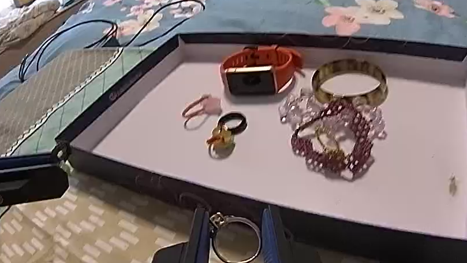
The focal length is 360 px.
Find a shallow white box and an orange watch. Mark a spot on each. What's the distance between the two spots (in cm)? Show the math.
Shallow white box: at (415, 211), depth: about 17.7 cm
Orange watch: at (258, 70), depth: about 28.3 cm
Difference across the image: about 12.5 cm
Depth difference = 28.3 - 17.7 = 10.6 cm
Straight-line distance = sqrt(difference across the image^2 + depth difference^2) = sqrt(12.5^2 + 10.6^2) = 16.4 cm
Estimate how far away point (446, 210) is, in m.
0.171
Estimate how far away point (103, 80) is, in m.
0.405
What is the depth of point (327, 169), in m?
0.219
